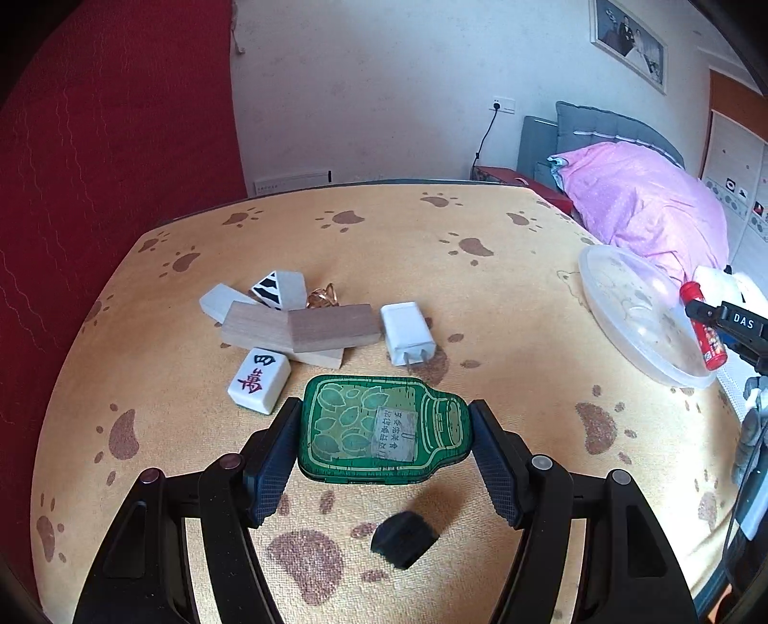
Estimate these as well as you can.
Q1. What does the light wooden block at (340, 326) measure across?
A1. Approximately 2.9 cm.

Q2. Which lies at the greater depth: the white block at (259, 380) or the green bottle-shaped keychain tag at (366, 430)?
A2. The white block, I'd say.

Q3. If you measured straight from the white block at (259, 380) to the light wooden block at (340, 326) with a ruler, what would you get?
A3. Somewhere around 6.4 cm.

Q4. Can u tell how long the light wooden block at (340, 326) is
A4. It's 6.2 cm long.

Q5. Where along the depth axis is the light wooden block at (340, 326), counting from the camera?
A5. Roughly 19.7 cm.

